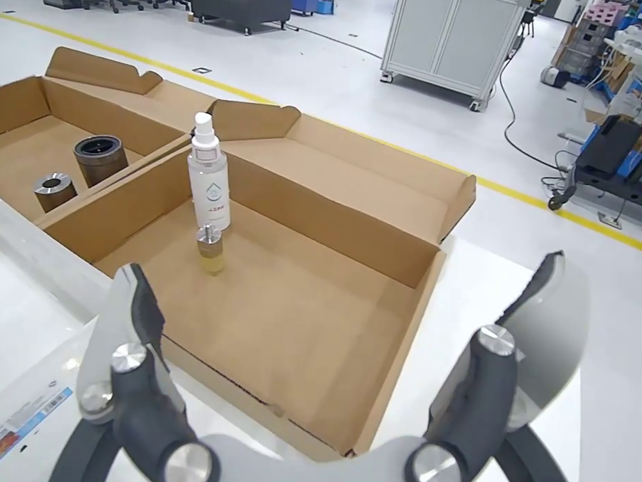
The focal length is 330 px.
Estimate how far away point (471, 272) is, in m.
0.43
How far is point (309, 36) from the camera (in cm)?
372.3
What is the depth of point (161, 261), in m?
0.37
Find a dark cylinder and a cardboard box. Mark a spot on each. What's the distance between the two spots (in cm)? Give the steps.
Dark cylinder: pixel (99, 154), depth: about 37.6 cm
Cardboard box: pixel (306, 325), depth: about 34.0 cm
Difference across the image: about 30.0 cm
Depth difference = 37.6 - 34.0 = 3.6 cm
Straight-line distance = sqrt(difference across the image^2 + depth difference^2) = sqrt(30.0^2 + 3.6^2) = 30.2 cm
